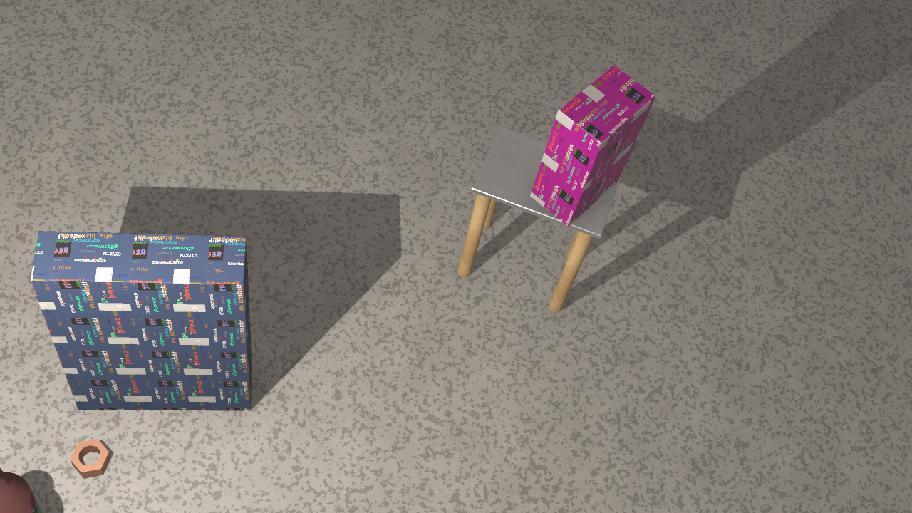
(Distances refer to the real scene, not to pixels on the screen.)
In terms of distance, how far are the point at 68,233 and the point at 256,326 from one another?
368 mm

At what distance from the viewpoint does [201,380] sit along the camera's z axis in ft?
4.294

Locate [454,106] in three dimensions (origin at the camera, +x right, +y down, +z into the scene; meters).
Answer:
(-0.003, -0.229, 1.695)

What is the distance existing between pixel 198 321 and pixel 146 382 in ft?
0.550

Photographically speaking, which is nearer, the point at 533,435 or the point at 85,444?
the point at 85,444

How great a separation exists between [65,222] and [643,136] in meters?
0.856

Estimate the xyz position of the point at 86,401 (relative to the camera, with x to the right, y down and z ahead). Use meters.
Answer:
(-0.446, 0.175, 1.339)

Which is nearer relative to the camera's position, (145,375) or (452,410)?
(145,375)

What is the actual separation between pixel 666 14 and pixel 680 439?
77.0 centimetres

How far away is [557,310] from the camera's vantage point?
4.990ft

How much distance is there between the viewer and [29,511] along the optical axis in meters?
1.160

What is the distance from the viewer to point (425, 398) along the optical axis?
4.691ft

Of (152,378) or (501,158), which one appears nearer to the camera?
(152,378)

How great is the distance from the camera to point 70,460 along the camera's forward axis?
1.305 meters

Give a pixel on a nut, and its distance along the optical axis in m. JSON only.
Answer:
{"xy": [85, 449], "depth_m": 1.322}

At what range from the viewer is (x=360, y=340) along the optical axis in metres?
1.462

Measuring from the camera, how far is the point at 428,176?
5.311 ft

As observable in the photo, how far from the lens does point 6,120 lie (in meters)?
1.571
